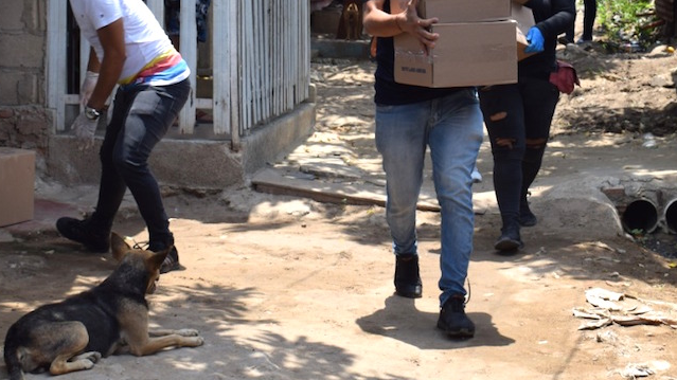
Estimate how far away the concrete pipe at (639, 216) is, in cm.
739.5
